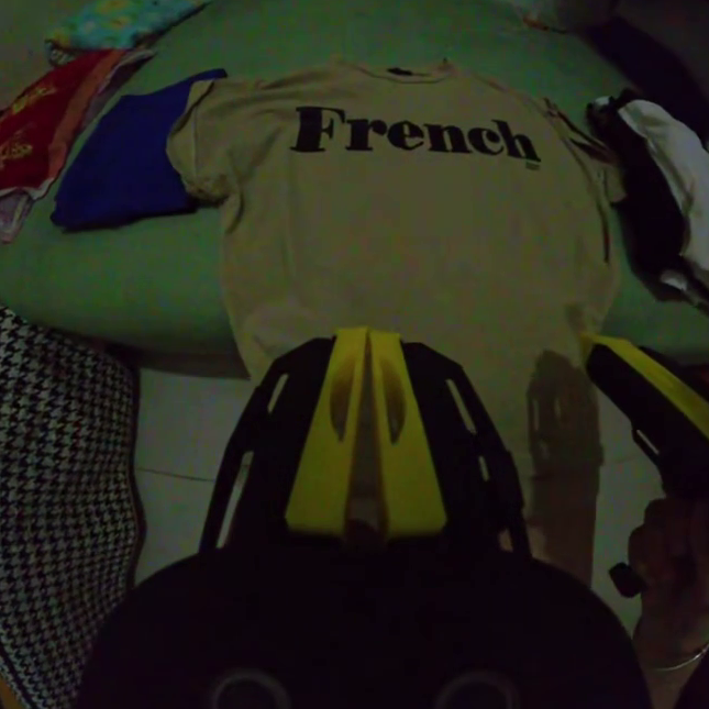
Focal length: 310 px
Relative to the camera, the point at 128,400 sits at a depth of 79.7 centimeters.
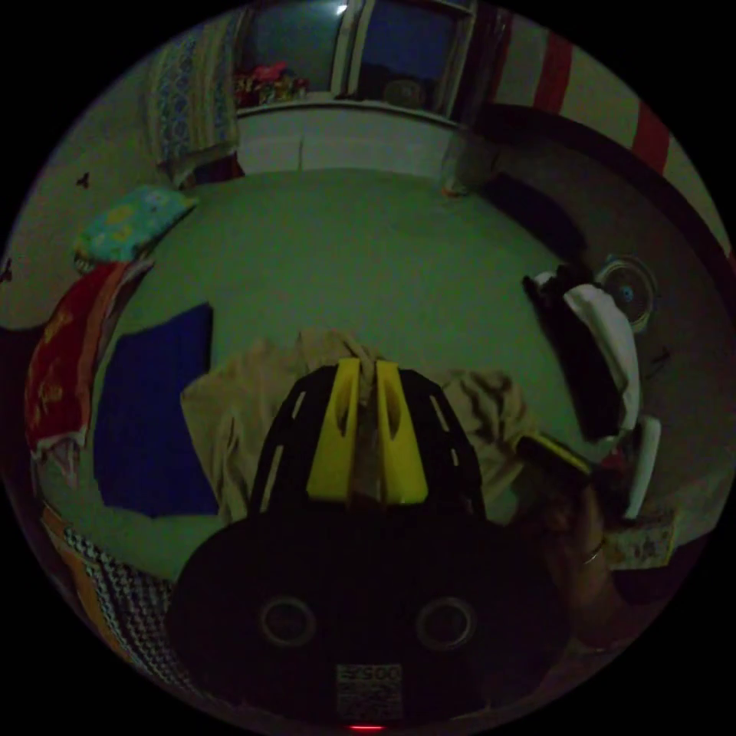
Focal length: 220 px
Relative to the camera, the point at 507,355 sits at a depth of 41.4 centimeters.
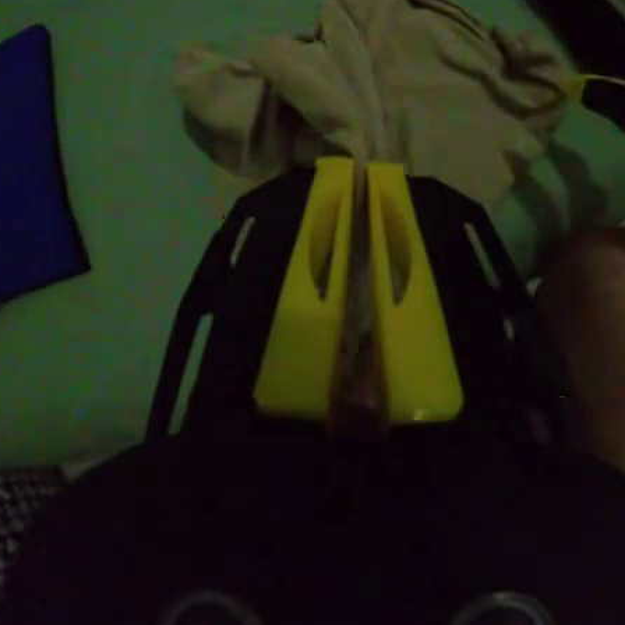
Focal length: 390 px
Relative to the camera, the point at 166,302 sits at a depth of 38.4 centimeters.
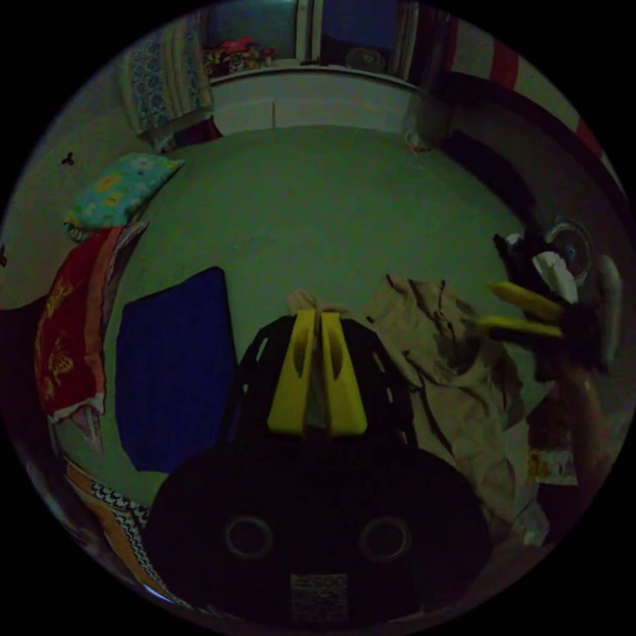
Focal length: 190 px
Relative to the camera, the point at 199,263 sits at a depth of 35.4 centimeters.
